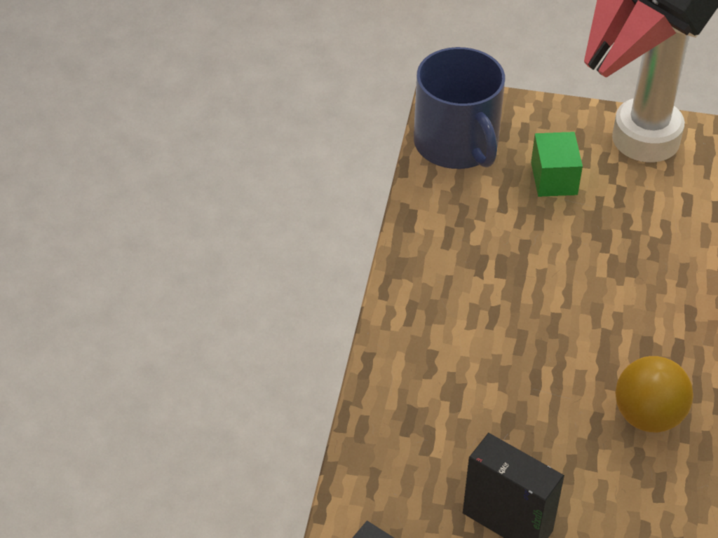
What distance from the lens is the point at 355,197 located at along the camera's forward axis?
2527mm

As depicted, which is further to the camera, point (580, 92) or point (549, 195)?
point (580, 92)

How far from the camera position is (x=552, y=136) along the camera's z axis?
1490 millimetres

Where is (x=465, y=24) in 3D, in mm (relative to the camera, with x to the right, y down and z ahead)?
(205, -472, 2837)

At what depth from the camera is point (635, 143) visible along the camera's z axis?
1506 millimetres

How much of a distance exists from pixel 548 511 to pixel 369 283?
327 mm

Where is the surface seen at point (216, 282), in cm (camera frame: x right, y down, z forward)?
(-23.3, 2.2, 239.7)

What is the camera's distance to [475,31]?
111.19 inches

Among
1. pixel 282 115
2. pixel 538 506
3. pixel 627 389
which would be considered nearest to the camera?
pixel 538 506

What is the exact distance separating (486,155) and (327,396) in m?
0.859

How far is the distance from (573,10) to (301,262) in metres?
0.839

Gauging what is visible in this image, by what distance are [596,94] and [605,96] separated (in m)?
0.017

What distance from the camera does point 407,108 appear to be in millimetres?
2677

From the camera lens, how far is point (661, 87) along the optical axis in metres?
1.462

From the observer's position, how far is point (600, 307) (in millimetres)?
1394

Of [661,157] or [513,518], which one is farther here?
[661,157]

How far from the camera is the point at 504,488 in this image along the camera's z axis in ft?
3.860
